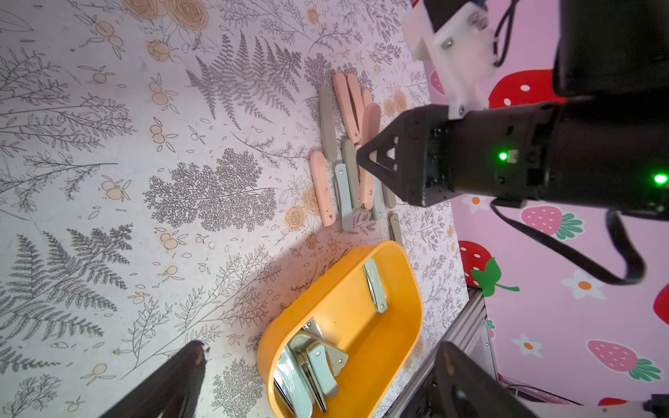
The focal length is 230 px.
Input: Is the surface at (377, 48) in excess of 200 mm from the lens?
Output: Yes
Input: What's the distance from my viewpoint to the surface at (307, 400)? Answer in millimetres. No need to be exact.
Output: Around 273 mm.
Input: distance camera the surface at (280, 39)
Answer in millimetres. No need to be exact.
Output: Around 307 mm.
